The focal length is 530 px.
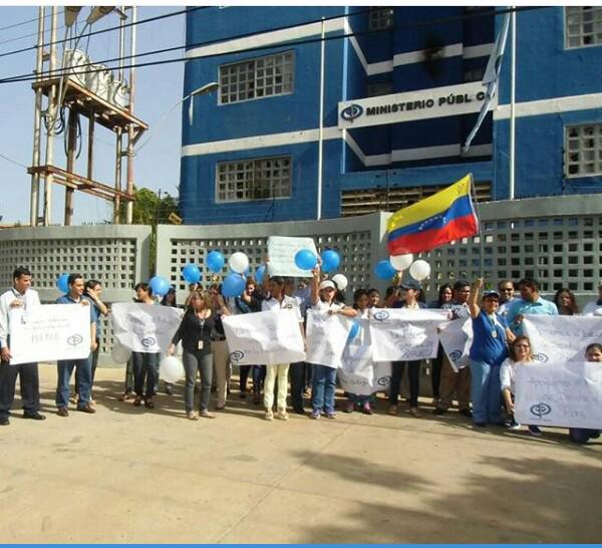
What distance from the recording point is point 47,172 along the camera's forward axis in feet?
52.3

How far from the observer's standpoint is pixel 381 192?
13906 millimetres

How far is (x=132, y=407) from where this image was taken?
6.70 meters

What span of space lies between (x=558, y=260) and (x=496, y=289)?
0.91m

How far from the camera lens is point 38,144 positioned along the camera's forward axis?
53.3 ft

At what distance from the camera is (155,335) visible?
22.4 ft

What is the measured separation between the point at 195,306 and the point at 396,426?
276 centimetres

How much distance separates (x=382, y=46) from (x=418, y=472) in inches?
582

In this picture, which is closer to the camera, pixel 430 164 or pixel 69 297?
pixel 69 297

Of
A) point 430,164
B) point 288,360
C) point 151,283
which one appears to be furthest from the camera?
point 430,164

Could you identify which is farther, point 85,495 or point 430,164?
point 430,164

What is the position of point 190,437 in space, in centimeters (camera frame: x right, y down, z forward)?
(-113, 167, 538)

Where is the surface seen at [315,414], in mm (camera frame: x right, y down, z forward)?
(173, 1661, 6230)

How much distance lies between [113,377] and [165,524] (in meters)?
6.14

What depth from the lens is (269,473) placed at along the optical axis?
4316mm

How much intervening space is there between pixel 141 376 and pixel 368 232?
4.14 metres

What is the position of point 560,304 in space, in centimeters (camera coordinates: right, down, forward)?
(307, 36, 622)

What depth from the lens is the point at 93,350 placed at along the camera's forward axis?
22.6 feet

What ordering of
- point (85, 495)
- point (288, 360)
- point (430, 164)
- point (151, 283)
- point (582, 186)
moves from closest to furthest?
1. point (85, 495)
2. point (288, 360)
3. point (151, 283)
4. point (582, 186)
5. point (430, 164)

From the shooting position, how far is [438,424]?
6094 millimetres

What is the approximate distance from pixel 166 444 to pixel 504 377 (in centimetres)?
374

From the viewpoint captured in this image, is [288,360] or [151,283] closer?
[288,360]

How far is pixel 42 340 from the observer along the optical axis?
616cm
